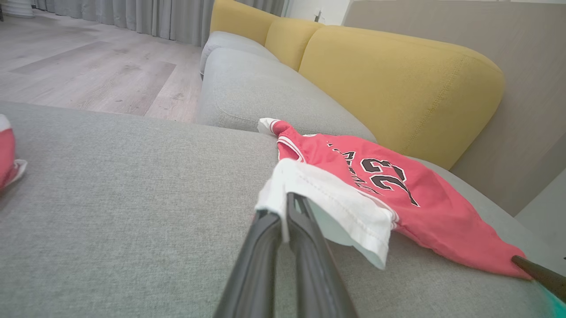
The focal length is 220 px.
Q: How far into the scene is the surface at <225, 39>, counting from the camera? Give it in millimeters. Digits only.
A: 1733
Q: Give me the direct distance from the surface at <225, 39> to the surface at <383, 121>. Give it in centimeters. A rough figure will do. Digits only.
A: 154
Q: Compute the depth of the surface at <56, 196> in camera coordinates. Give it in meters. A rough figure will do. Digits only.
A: 0.16
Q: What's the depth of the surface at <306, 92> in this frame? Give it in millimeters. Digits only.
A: 826
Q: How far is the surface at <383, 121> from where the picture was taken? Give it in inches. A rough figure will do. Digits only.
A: 31
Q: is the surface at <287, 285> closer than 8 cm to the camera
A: No
